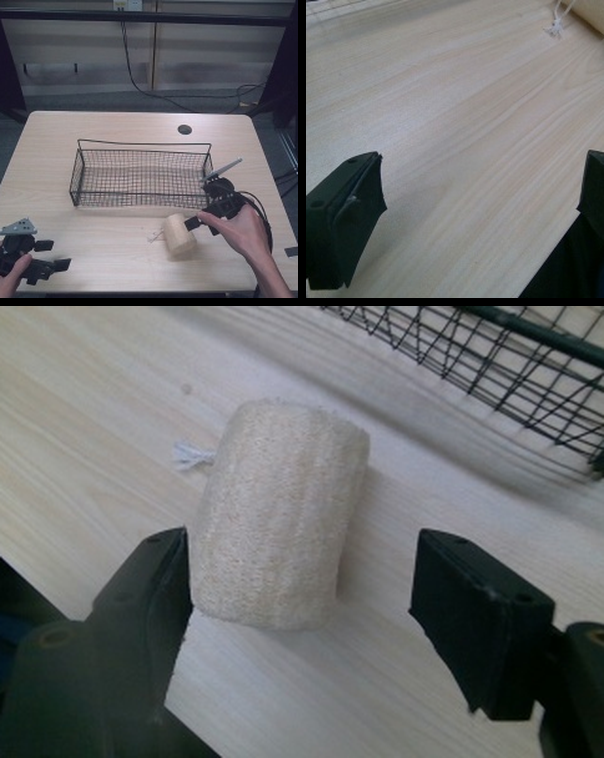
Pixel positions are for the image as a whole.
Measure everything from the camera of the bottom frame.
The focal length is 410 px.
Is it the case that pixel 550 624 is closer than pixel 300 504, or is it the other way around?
pixel 550 624

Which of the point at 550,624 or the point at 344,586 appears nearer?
the point at 550,624

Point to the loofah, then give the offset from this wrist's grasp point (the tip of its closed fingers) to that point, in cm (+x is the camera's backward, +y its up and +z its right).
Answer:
(276, 519), offset (-2.8, 1.1, -0.8)

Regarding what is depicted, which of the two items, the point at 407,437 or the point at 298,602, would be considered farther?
the point at 407,437

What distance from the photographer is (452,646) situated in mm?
89

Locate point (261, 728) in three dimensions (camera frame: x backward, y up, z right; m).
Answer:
(-0.202, -0.098, -0.020)

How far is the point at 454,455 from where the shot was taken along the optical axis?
0.184 meters

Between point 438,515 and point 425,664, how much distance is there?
66 mm

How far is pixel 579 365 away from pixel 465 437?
4.9 centimetres

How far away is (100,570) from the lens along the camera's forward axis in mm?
227

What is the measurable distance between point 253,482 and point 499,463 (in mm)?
107

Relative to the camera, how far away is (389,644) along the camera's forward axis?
18.9 centimetres

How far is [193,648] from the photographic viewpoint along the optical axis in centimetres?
21.2

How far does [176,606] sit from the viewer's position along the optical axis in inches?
3.43

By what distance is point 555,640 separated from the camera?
7.3 centimetres

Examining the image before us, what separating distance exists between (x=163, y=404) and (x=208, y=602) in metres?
0.130

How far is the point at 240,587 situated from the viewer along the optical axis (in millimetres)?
139

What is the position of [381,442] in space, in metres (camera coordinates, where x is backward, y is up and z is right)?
(-0.191, 0.041, 0.036)
